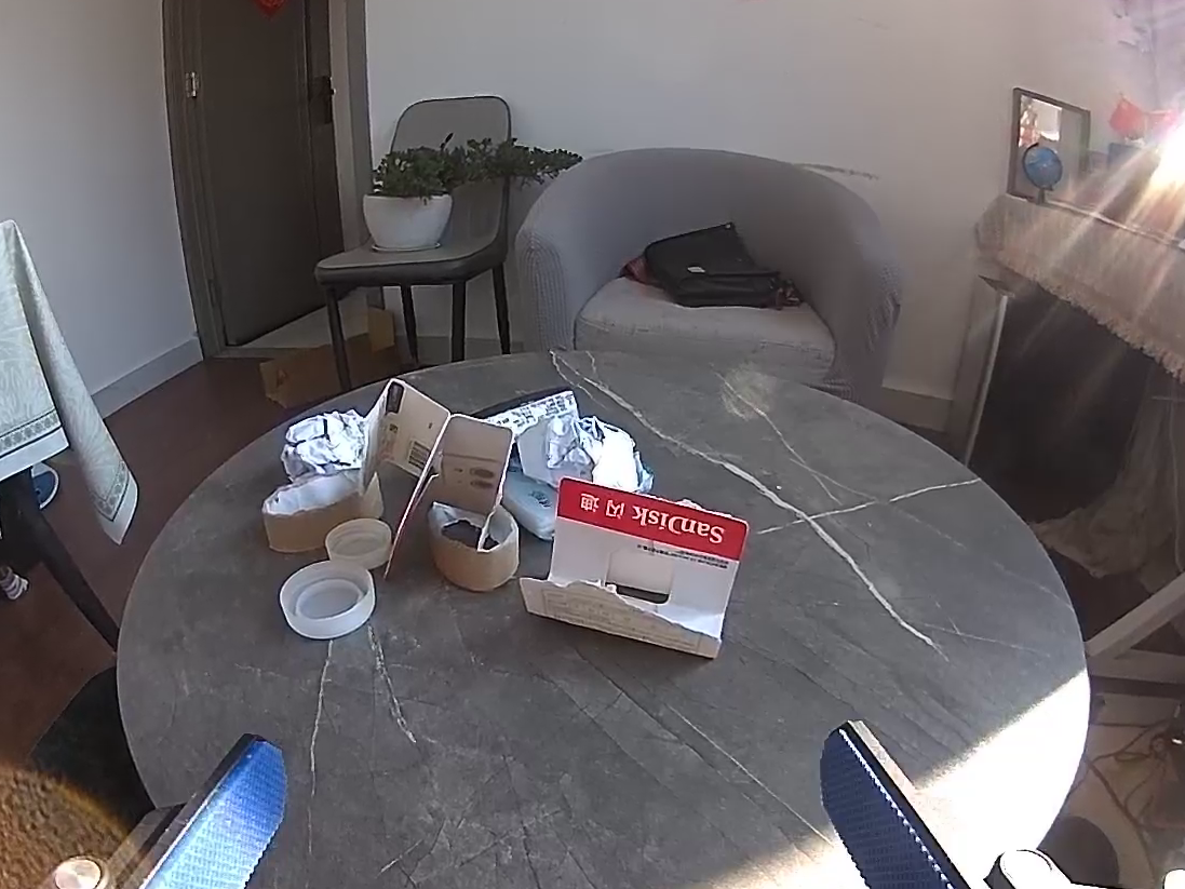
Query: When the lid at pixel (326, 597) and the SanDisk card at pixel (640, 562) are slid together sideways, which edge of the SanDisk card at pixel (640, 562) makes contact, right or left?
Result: left
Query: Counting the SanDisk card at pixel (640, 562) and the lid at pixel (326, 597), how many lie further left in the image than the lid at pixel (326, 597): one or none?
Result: none
